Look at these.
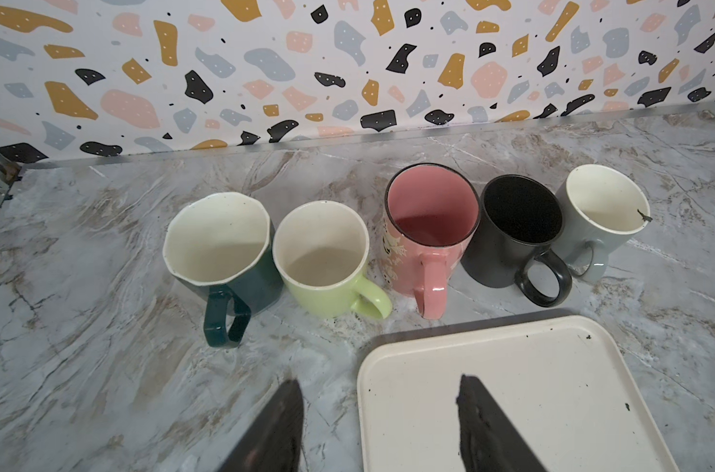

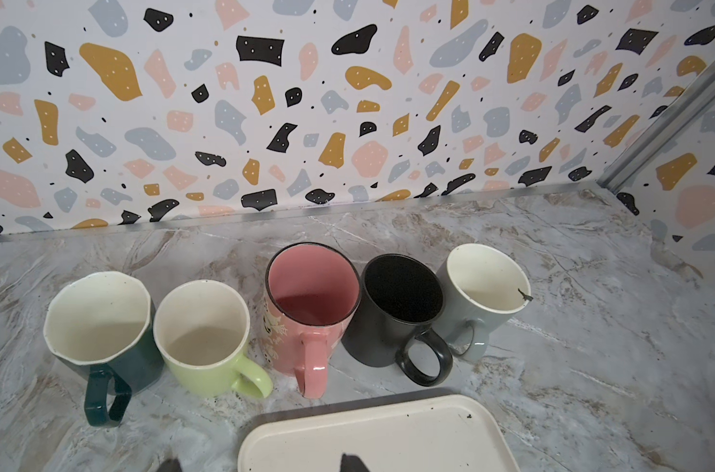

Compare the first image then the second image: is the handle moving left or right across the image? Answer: left
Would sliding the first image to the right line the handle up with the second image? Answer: no
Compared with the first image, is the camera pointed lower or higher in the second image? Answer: higher
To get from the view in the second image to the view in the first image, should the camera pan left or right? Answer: left
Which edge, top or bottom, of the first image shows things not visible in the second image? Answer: bottom
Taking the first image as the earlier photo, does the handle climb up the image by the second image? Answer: no
